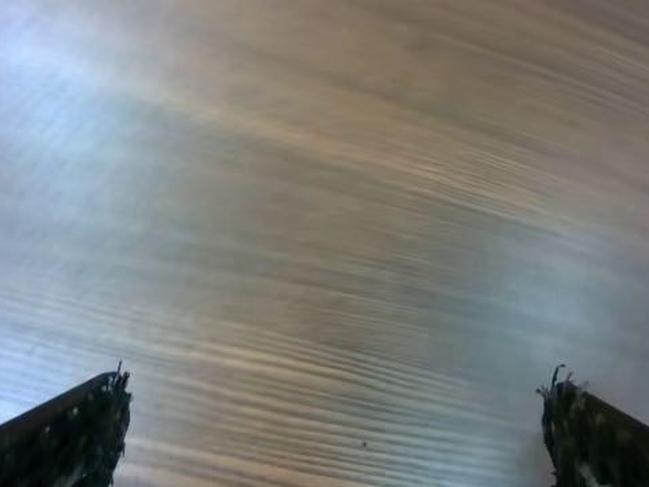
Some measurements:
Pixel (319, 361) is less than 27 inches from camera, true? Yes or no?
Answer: yes
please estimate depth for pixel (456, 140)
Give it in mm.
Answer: 305 millimetres
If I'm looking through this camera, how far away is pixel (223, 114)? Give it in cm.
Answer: 27.8 centimetres
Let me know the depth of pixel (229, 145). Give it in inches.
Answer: 11.0 inches
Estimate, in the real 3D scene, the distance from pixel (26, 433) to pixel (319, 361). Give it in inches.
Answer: 9.7 inches
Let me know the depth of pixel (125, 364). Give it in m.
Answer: 0.283 metres
